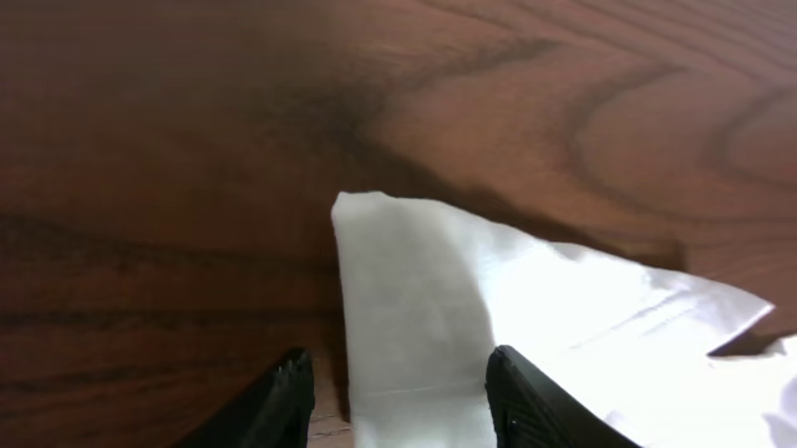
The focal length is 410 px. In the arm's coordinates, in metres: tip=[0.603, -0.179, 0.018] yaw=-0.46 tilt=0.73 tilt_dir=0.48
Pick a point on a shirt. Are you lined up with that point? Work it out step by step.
Shirt: pixel (411, 286)
Going straight down, the gripper lands at: (363, 351)
Error right in the picture ≈ 0.015 m
Error up in the picture ≈ 0.017 m
Picture right, in the arm's axes = (cos(yaw), sin(yaw)) = (cos(-0.46), sin(-0.46)) = (0.896, -0.444)
Picture up, in the arm's axes = (-sin(yaw), cos(yaw)) = (0.444, 0.896)
Move = error right × picture right + error up × picture up = 0.015 × (0.896, -0.444) + 0.017 × (0.444, 0.896) = (0.021, 0.009) m
New position = tip + move = (0.603, -0.179) + (0.021, 0.009) = (0.624, -0.170) m
Length of the move = √(0.021² + 0.009²) = 0.023 m
Lined up (within 0.02 m)? 0.023 ≥ 0.02, so no
